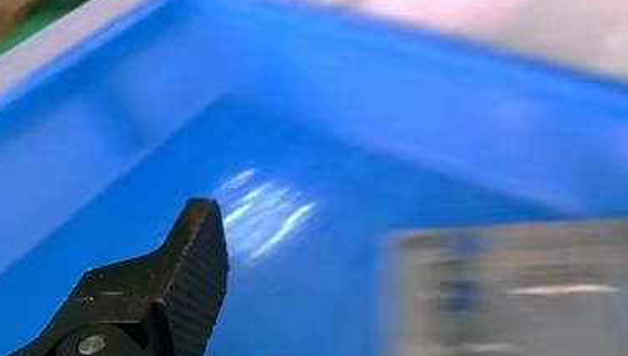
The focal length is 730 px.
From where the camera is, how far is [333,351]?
305mm

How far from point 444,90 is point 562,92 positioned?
0.06 metres

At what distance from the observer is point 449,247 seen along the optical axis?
327 mm

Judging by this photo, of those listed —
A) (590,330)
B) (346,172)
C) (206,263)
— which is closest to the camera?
(206,263)

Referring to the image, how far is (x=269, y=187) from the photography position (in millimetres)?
391

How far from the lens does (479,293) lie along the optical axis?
0.30m

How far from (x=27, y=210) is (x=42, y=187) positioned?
0.01 metres

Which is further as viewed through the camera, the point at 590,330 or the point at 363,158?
the point at 363,158

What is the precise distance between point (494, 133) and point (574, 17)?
0.18 meters

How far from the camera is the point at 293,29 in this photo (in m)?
0.39

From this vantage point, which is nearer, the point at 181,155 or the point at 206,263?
the point at 206,263

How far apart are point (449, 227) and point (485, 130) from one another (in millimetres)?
50

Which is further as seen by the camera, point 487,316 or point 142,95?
point 142,95

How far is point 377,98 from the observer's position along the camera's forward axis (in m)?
0.38

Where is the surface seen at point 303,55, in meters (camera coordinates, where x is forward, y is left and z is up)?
(0.400, 0.005, 0.067)

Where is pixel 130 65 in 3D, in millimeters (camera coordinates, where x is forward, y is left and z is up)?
(413, 99, 62)

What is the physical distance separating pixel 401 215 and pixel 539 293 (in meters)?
0.08

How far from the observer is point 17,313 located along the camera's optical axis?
37.2cm

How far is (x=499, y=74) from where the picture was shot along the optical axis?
12.47 inches

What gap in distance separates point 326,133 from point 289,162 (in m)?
0.03

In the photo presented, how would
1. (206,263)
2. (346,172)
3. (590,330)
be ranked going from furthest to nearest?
(346,172), (590,330), (206,263)

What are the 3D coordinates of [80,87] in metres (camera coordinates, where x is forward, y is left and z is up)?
(0.397, 0.121, 0.048)

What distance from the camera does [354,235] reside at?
0.35 metres
